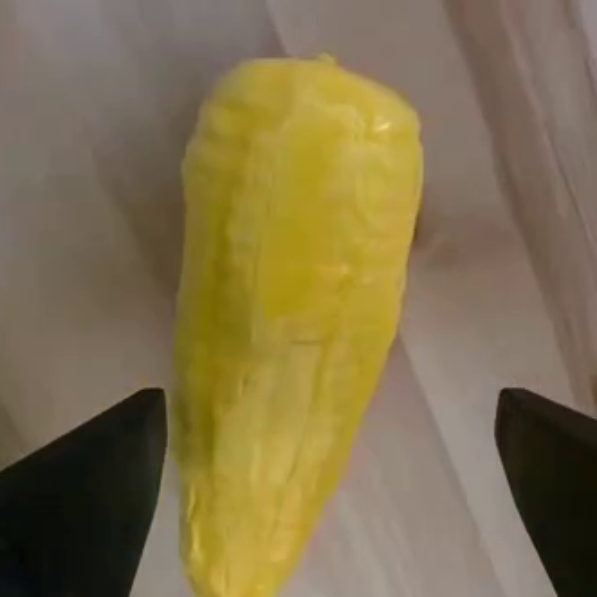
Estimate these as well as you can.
| length estimate for the yellow pepper seen at (293, 325) (centimetres) | 10 |
